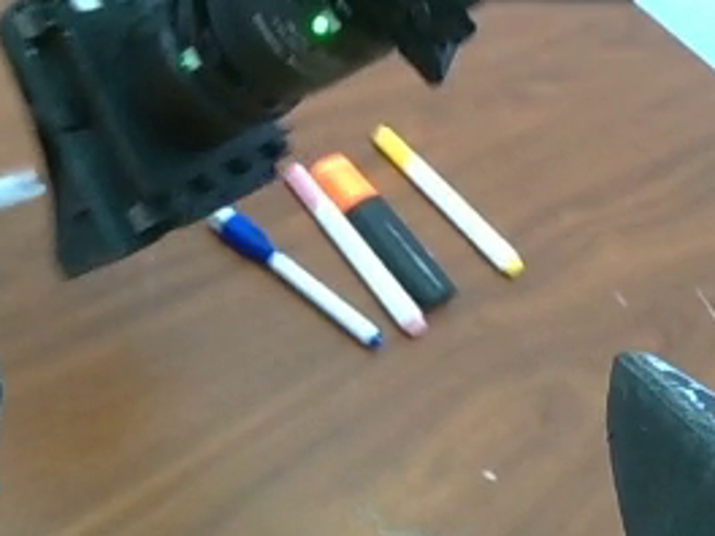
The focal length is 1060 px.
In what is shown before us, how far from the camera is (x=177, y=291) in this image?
0.530m

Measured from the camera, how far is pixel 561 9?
2.718 ft

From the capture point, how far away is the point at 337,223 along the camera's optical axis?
58.5 cm

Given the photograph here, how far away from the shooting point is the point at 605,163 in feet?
2.332

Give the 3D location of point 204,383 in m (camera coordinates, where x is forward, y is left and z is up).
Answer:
(0.500, 0.072, -0.053)

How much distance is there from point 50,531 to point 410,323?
0.688 ft

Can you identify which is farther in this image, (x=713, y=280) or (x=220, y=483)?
(x=713, y=280)

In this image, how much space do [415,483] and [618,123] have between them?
0.359 metres

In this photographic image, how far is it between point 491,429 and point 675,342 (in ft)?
0.487

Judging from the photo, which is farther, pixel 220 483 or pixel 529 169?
pixel 529 169

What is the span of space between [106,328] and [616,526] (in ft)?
0.861

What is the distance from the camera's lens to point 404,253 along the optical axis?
0.576m

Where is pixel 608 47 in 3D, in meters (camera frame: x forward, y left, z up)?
(0.810, -0.194, 0.172)

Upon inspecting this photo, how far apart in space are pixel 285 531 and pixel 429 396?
11.0 cm

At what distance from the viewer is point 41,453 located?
0.453m

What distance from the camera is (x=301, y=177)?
603mm

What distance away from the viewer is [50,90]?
1.256ft

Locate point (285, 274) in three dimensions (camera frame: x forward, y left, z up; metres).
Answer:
(0.551, 0.037, -0.003)

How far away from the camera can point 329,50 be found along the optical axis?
320mm

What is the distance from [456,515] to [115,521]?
0.155m
